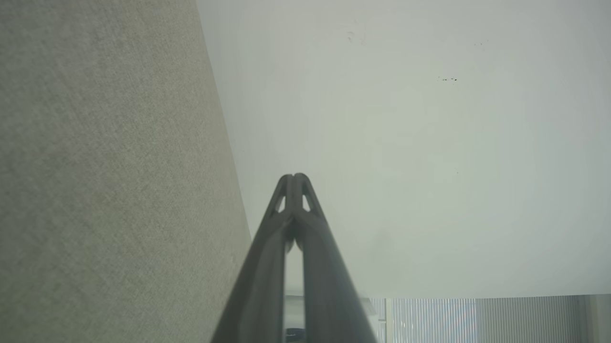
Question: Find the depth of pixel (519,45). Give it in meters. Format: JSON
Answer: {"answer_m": 0.49}

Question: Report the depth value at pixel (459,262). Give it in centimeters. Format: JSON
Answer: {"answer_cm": 89}

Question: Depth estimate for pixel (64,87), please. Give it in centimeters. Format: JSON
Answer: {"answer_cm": 12}

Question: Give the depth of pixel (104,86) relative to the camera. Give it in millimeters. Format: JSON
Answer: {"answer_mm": 144}

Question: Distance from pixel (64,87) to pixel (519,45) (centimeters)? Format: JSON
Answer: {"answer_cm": 75}

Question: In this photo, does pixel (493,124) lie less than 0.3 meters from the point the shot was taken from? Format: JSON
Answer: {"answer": false}

